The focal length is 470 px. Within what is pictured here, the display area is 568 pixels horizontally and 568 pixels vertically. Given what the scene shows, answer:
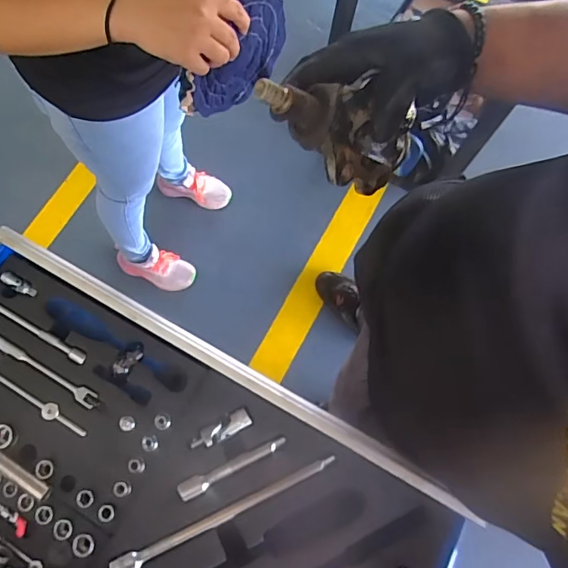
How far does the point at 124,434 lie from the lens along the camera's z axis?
0.495 metres

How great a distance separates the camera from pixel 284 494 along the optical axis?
501 mm

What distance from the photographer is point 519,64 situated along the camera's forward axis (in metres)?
0.396

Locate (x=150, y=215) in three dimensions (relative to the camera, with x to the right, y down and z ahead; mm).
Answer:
(-416, -212, 1411)

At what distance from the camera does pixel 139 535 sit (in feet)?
1.554

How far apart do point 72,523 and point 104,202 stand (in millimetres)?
779

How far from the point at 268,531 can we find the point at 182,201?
1.200m

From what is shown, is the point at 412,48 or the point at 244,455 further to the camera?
the point at 244,455

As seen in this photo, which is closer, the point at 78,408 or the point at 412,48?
the point at 412,48

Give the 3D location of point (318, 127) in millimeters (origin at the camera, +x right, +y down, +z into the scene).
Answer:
(25, -121, 367)

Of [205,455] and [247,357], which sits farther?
[247,357]

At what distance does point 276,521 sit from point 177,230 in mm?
1072

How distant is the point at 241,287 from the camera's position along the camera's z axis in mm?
1481

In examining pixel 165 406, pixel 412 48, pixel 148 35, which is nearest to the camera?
pixel 412 48

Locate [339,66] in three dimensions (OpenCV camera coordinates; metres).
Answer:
(0.043, -0.176, 0.386)

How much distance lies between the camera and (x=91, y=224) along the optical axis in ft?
4.580

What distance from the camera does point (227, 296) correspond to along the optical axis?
1.470 meters

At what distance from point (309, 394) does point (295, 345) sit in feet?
0.485

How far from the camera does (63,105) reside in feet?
2.248

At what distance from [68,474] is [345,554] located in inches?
11.55

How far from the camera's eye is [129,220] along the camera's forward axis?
1121 mm

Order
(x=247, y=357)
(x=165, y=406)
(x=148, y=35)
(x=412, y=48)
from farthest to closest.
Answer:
(x=247, y=357) > (x=165, y=406) > (x=148, y=35) > (x=412, y=48)

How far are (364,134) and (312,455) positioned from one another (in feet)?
1.066
